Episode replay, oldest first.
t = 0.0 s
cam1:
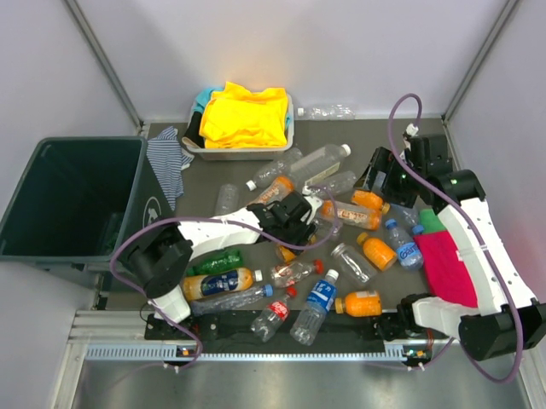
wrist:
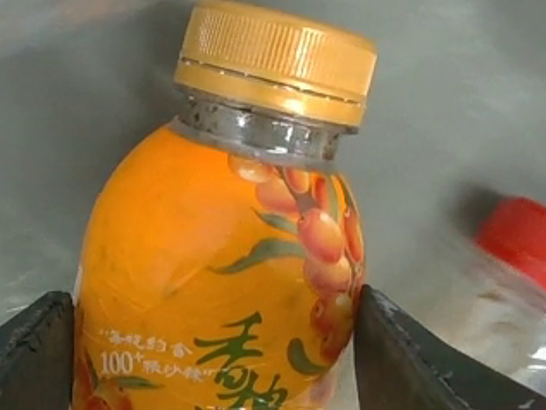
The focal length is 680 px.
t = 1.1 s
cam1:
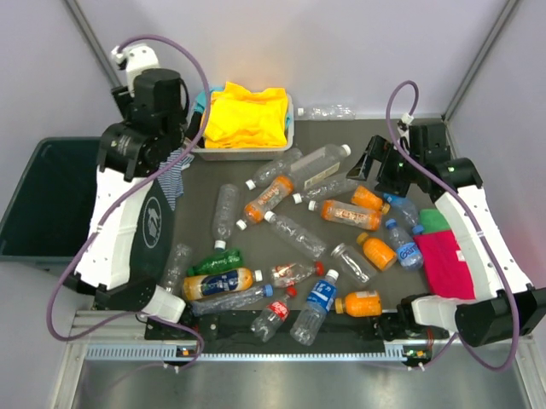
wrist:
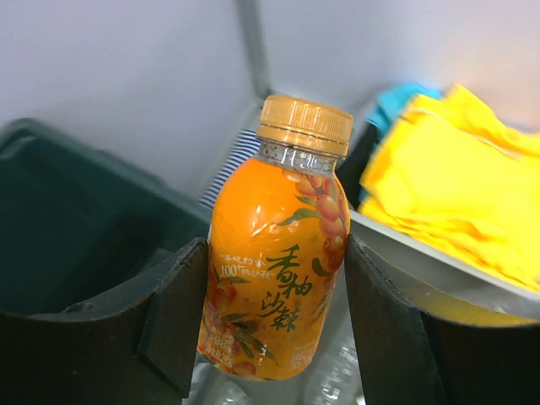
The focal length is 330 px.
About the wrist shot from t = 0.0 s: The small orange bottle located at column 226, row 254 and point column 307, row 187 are 2.1 cm apart.
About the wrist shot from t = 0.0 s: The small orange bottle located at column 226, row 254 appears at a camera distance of 11.9 cm.
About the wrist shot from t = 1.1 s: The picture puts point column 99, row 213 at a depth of 45.4 cm.
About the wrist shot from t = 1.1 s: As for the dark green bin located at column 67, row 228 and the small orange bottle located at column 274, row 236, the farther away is the dark green bin.
